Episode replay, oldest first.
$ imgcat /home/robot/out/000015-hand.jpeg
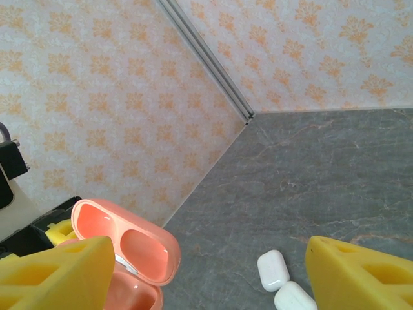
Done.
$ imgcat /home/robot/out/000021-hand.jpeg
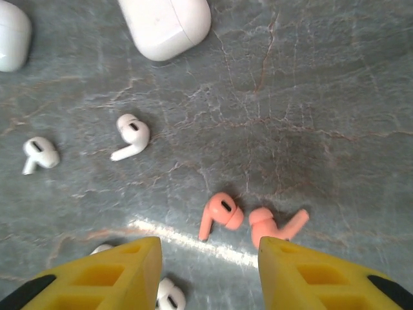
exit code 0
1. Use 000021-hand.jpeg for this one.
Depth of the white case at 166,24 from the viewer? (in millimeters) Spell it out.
one hundred twenty-seven millimetres
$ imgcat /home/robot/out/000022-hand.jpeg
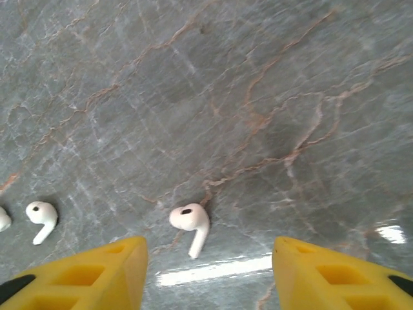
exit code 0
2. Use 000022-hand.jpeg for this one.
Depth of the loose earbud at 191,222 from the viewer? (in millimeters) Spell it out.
one hundred thirty-eight millimetres
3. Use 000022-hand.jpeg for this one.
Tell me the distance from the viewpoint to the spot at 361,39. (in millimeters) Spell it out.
one hundred twenty-three millimetres
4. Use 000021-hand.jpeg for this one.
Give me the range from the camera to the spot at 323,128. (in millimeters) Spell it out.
one hundred twenty-eight millimetres
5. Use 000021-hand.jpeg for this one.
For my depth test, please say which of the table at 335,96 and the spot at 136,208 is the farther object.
the spot at 136,208
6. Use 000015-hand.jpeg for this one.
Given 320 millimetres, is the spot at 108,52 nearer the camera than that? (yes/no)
no
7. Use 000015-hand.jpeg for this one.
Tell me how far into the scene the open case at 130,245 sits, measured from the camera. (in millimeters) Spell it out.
one hundred fourteen millimetres
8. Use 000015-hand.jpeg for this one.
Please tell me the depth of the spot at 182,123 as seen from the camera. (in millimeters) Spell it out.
seven hundred eighty-seven millimetres
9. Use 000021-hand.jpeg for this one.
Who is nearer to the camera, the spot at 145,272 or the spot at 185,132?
the spot at 145,272
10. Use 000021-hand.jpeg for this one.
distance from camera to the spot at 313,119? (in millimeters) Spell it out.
one hundred twenty-nine millimetres
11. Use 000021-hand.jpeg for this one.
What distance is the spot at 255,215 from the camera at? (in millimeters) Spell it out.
one hundred thirty-three millimetres
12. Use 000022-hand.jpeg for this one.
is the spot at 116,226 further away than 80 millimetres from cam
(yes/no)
yes
